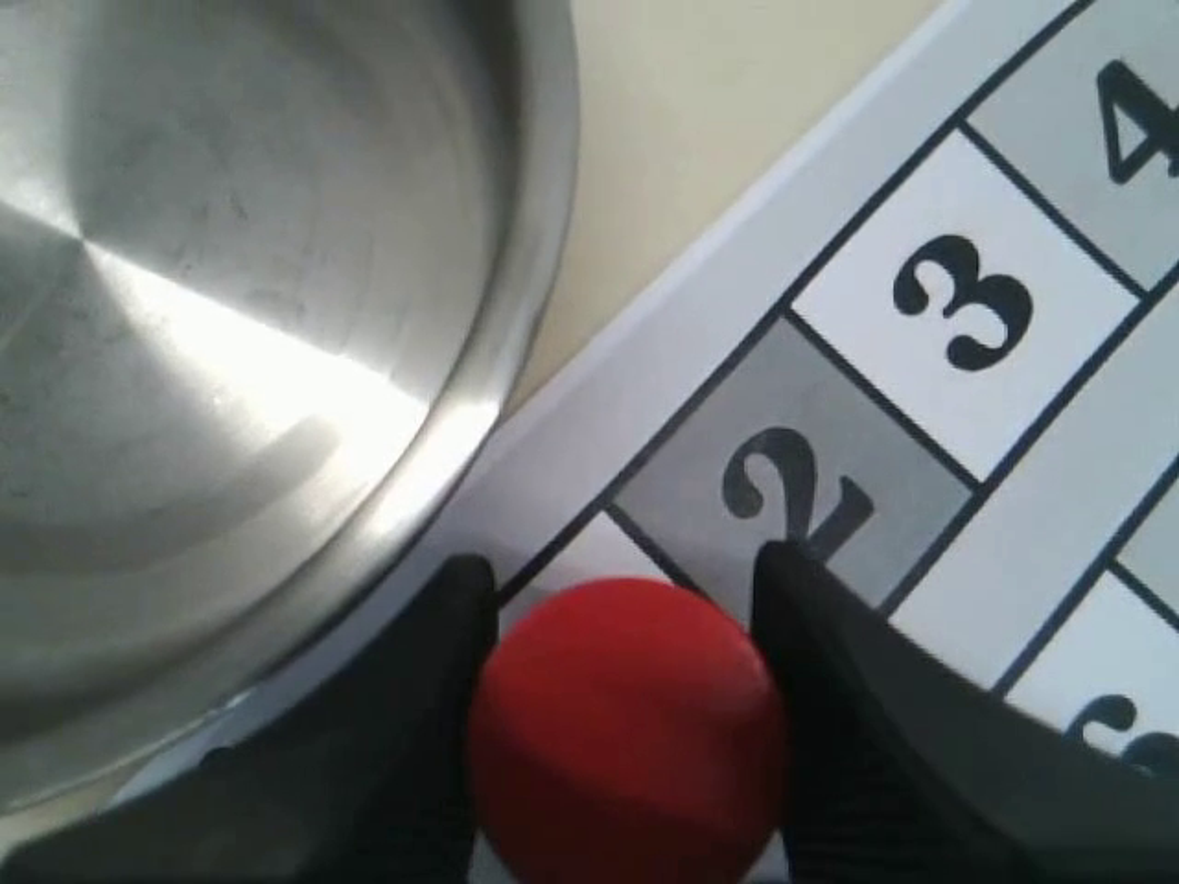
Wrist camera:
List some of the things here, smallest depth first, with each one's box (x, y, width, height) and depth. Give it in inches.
numbered paper sheet: [260, 0, 919, 775]; 6.2 in
silver metal bowl: [0, 0, 577, 810]; 6.3 in

